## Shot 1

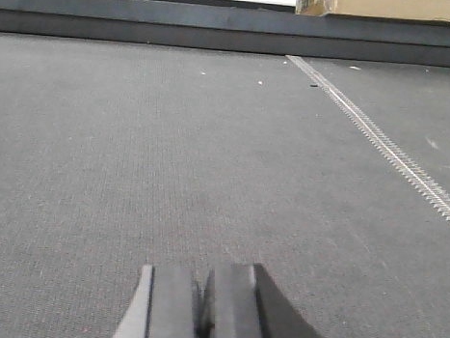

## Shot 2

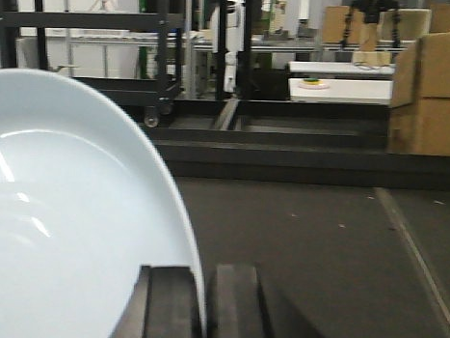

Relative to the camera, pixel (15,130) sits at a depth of 18.9 cm.
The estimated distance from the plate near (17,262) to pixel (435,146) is 107.0 cm.
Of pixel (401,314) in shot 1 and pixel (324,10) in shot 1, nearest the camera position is pixel (401,314) in shot 1.
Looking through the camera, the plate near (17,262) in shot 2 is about 17.3 cm away.
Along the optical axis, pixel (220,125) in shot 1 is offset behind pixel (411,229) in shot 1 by 17.2 cm.
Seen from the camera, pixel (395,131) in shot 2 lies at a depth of 127.2 cm.
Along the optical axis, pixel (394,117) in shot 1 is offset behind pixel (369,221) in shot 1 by 26.6 cm.
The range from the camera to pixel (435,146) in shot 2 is 109.2 cm.
